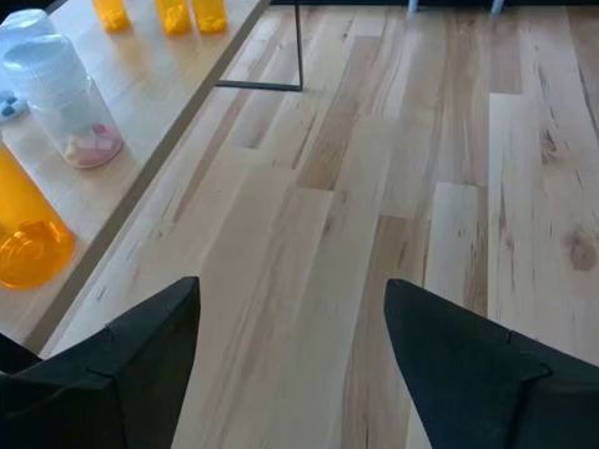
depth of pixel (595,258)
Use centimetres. It's 32.8 centimetres away.
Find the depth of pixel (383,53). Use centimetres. Roughly 53.8 centimetres.
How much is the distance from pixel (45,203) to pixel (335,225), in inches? Estimated: 9.7 inches.
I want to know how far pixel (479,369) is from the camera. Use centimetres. Estimated at 7.1 centimetres.
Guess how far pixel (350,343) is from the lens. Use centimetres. It's roughly 29.8 centimetres from the lens.
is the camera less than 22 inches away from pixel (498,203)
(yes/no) Yes.
